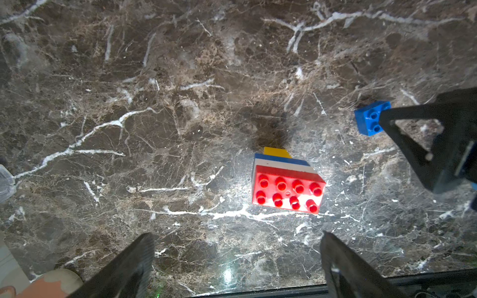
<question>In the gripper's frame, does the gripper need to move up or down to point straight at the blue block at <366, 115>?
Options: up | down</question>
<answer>up</answer>
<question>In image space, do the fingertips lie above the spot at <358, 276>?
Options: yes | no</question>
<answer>yes</answer>
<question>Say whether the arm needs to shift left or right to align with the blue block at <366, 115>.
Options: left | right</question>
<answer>right</answer>
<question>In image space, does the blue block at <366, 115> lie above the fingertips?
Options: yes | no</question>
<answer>yes</answer>
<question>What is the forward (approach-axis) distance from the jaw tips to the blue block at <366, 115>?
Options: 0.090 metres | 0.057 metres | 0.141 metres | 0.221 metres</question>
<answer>0.141 metres</answer>
